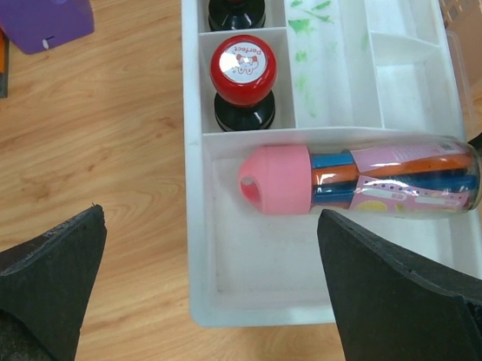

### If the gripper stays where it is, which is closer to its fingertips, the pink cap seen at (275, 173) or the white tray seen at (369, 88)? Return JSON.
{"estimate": "pink cap"}

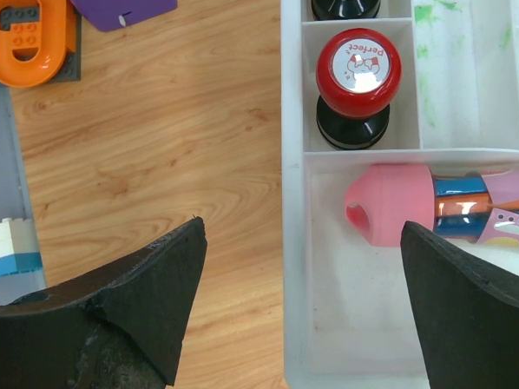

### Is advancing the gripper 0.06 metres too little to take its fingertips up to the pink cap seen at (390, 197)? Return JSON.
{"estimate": false}

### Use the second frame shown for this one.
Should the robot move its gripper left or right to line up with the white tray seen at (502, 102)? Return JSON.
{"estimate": "right"}

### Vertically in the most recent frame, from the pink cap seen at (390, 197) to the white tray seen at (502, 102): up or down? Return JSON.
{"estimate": "up"}

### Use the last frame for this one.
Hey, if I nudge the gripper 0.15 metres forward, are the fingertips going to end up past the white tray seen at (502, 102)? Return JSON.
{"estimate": true}

